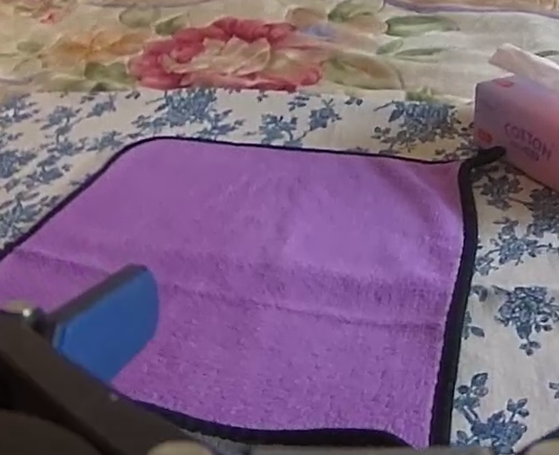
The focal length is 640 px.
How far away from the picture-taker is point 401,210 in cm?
42.2

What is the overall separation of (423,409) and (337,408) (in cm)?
3.8

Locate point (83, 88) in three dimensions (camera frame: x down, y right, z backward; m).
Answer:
(-0.145, -0.218, -0.675)

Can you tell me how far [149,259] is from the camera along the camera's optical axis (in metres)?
0.39

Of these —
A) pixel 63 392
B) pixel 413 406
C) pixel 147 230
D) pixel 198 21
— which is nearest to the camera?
pixel 63 392

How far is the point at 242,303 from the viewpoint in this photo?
35.1 cm

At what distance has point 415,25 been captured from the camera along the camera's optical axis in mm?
818

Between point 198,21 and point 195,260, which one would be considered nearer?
point 195,260

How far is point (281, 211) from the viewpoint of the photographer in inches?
16.94

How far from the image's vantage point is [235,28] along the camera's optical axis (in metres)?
0.86

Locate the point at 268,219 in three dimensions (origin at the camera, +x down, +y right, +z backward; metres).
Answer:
(-0.005, -0.007, -0.423)

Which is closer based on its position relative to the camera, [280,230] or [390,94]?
[280,230]

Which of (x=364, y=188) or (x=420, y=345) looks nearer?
(x=420, y=345)

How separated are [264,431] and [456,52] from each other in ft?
1.95

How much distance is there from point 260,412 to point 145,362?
0.221 feet

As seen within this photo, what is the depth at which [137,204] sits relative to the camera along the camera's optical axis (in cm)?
44.7

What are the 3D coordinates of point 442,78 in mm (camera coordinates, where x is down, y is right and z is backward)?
(-160, 177, -671)

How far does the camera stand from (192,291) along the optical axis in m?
0.36

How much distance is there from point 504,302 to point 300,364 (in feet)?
0.38

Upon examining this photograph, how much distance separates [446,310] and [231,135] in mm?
283

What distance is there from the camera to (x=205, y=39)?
837 mm

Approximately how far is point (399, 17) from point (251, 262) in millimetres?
583

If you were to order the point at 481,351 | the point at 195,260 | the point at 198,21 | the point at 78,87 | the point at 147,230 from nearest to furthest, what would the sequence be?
the point at 481,351
the point at 195,260
the point at 147,230
the point at 78,87
the point at 198,21
